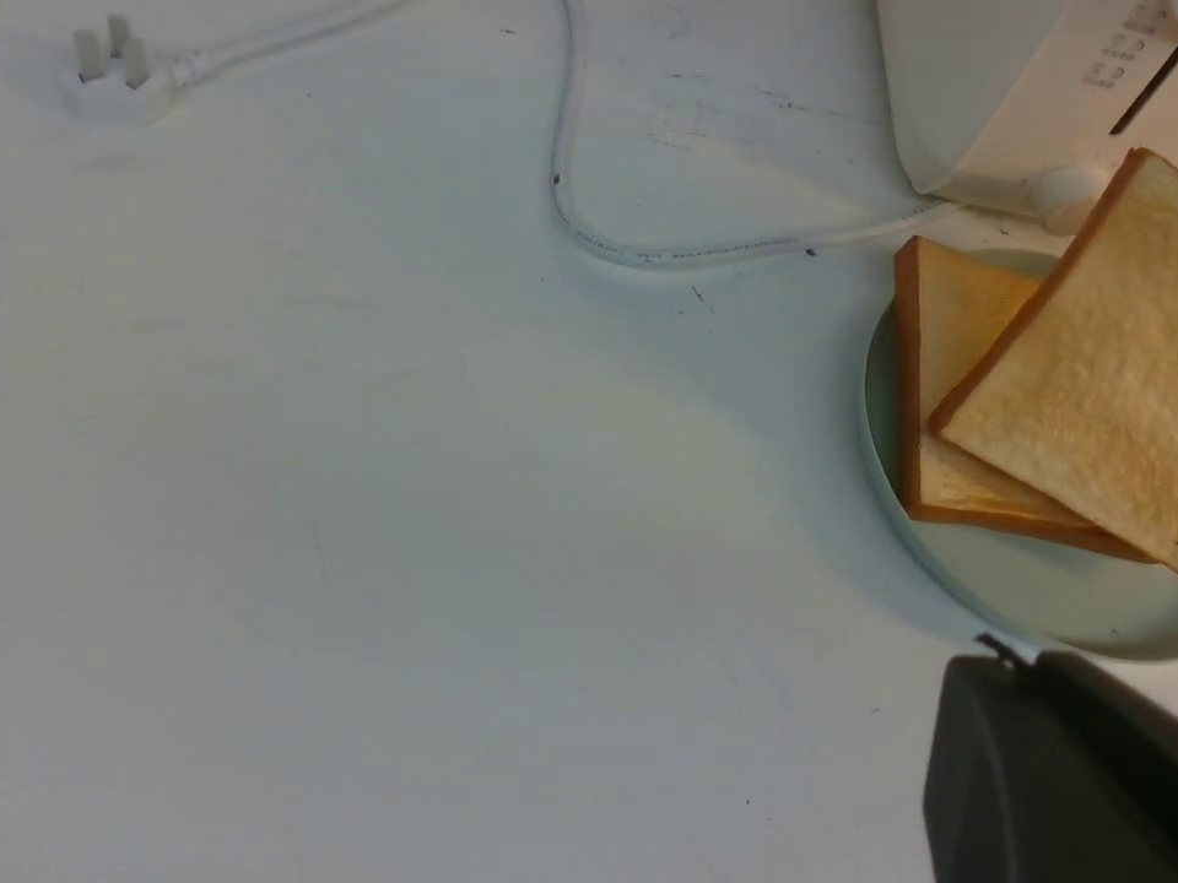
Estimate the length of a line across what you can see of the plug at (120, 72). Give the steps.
Actual span ≈ 3.6 cm
Opposite edges: (76, 114), (145, 49)
Span in pixels = √((145 − 76)² + (114 − 49)²) = 95 px
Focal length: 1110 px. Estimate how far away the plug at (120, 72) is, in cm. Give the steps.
Distance from the camera = focal length × actual span / span in pixels = 1110 × 3.6 / 95 = 42.1 cm
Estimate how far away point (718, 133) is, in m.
0.51
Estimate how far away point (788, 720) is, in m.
0.38
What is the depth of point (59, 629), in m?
0.34
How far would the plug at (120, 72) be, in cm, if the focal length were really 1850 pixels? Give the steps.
Distance from the camera = focal length × actual span / span in pixels = 1850 × 3.6 / 95 = 70.1 cm
